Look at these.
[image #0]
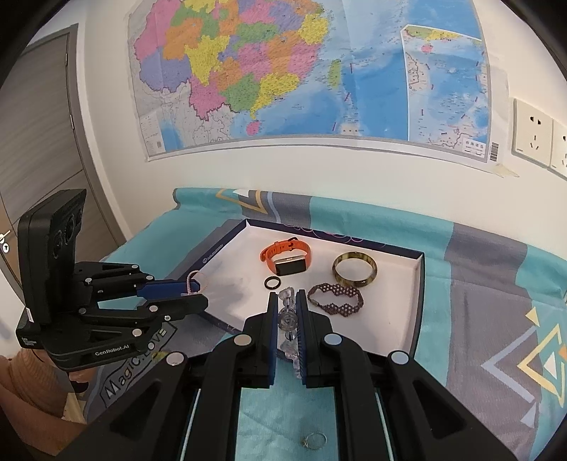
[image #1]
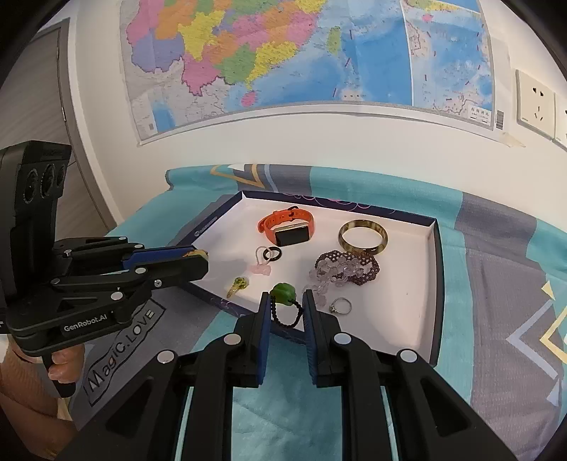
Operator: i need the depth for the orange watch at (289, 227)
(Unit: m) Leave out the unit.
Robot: 0.24
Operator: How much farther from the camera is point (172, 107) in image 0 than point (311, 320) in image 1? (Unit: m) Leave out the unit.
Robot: 0.32
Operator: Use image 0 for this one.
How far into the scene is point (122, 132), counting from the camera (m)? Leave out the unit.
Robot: 0.59
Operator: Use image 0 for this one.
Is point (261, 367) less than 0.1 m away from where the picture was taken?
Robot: yes
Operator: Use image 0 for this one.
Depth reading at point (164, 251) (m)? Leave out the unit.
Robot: 0.37
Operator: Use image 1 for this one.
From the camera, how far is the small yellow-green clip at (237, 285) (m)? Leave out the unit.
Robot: 0.21
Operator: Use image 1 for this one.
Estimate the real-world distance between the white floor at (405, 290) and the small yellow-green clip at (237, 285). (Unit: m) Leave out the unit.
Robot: 0.16
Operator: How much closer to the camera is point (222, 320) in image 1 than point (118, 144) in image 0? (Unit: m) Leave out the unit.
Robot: 0.47
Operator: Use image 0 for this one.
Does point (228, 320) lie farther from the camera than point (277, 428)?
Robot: yes
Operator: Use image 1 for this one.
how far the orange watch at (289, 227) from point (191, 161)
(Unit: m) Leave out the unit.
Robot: 0.38
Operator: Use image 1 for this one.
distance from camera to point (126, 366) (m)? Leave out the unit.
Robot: 0.15
